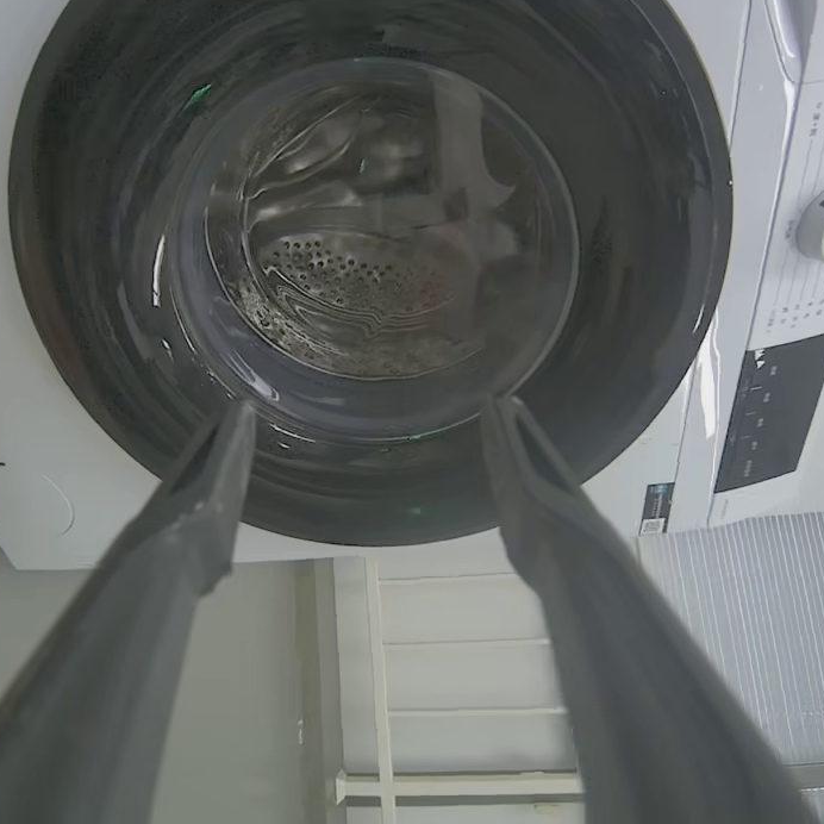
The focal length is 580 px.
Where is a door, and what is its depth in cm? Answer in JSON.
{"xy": [98, 205], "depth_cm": 39.8}
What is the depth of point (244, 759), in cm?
121.8
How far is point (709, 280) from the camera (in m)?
0.392
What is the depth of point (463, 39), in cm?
34.5
